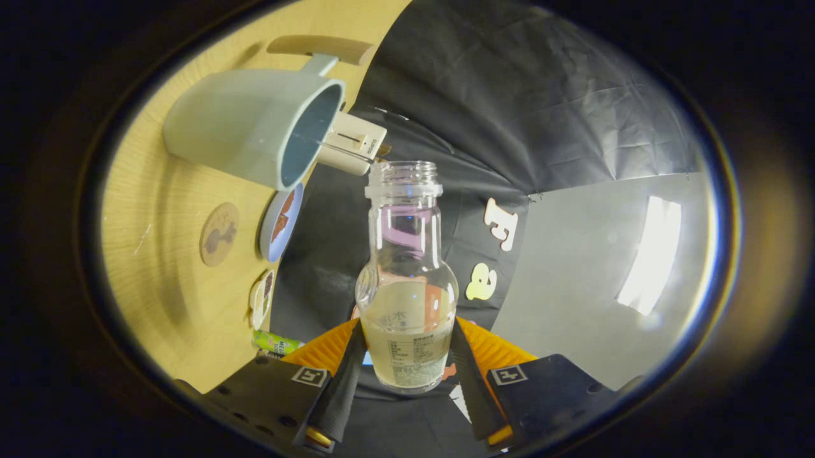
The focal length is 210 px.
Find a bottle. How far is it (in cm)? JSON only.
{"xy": [407, 280], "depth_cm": 10.3}
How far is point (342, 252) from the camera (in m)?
0.84
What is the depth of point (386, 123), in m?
0.92
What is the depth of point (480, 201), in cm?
126.8
